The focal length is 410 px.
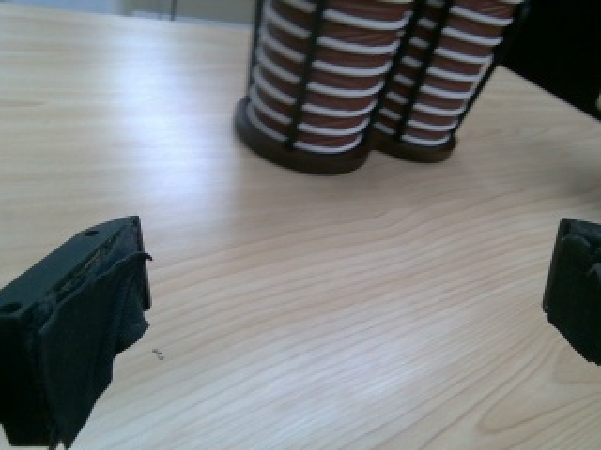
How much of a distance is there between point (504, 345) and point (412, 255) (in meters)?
0.067

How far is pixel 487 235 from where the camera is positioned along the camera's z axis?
0.905 ft

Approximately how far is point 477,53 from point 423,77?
0.135 ft

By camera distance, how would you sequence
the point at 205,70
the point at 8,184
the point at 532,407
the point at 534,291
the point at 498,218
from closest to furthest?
1. the point at 532,407
2. the point at 8,184
3. the point at 534,291
4. the point at 498,218
5. the point at 205,70

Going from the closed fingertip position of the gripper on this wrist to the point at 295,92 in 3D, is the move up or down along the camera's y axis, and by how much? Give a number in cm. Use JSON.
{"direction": "up", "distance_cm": 8.9}

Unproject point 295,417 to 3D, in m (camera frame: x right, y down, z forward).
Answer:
(-0.002, 0.072, 0.152)

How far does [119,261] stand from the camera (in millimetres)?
79

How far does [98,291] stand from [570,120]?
64.4cm

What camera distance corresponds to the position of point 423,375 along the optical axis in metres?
0.178

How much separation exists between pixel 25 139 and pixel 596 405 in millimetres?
329

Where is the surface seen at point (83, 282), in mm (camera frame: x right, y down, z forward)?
(-37, 10, 69)

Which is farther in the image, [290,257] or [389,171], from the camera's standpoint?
[389,171]

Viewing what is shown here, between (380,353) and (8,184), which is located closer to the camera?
(380,353)

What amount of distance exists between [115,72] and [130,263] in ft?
0.976

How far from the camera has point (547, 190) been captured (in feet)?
1.161

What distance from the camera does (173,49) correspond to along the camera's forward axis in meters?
0.389

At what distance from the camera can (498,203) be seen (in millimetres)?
314

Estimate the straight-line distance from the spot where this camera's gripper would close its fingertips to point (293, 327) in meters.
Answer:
0.082

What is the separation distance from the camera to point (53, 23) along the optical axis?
36.9 cm

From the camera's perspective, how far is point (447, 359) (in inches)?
7.41

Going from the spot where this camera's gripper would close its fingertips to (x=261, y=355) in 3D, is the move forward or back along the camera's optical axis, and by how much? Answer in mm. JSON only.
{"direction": "forward", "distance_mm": 56}

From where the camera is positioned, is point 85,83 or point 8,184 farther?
point 85,83

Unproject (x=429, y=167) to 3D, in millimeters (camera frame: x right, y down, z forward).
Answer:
(105, -47, 331)

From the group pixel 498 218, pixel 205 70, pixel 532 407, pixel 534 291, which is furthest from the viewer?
pixel 205 70

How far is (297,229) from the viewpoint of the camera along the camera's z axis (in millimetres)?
233

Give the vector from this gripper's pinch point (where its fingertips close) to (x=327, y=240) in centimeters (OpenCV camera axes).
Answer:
(0.4, 0.3, 11.9)

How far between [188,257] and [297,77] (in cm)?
12.8
